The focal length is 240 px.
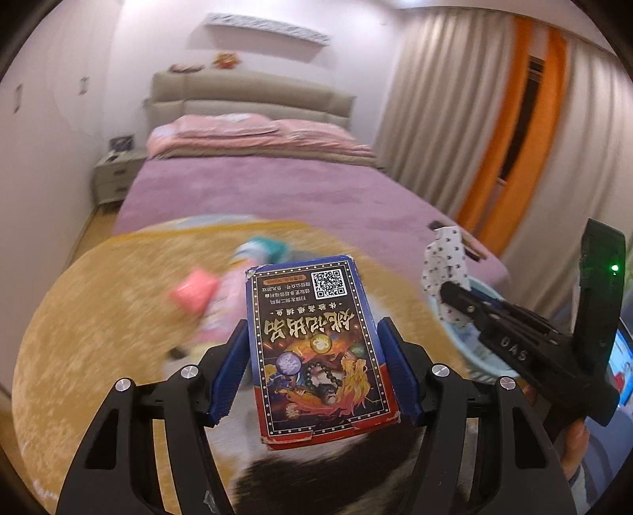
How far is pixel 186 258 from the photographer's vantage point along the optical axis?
0.302m

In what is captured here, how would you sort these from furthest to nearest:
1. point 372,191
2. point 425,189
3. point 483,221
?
1. point 425,189
2. point 483,221
3. point 372,191

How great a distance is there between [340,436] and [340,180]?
1.433 meters

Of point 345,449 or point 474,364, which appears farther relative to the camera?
point 474,364

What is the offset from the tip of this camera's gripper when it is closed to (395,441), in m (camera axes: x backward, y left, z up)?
(-0.047, -0.074, -0.135)

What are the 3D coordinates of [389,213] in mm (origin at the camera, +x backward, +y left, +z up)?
(-1137, -353, 242)

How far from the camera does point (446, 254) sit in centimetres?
19.3

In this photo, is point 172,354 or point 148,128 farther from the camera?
point 148,128

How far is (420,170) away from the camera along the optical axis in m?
2.099

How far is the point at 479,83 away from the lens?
4.220ft

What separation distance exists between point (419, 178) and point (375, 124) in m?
0.959

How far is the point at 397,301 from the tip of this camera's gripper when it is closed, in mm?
231

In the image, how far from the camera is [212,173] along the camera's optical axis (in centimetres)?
108.1

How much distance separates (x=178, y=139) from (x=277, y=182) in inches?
29.05

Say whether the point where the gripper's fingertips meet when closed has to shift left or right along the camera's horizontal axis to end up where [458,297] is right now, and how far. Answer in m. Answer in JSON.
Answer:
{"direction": "right", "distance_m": 0.109}

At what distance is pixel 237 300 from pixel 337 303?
126mm

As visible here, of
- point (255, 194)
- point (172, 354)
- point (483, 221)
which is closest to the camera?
point (172, 354)

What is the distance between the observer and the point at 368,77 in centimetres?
209.7

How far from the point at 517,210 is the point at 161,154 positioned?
2472mm

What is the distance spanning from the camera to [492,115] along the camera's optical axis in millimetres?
1292

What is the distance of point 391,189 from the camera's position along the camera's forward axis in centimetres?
151.9

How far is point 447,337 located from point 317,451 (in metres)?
0.231

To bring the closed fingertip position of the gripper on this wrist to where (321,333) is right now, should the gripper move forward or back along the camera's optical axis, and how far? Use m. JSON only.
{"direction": "back", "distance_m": 0.024}

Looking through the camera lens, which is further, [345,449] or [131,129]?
[131,129]

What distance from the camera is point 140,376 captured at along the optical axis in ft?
0.550

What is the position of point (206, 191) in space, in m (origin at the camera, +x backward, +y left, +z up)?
(-0.909, 0.462, 0.298)

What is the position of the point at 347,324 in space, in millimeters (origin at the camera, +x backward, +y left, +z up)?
(-110, -14, -28)
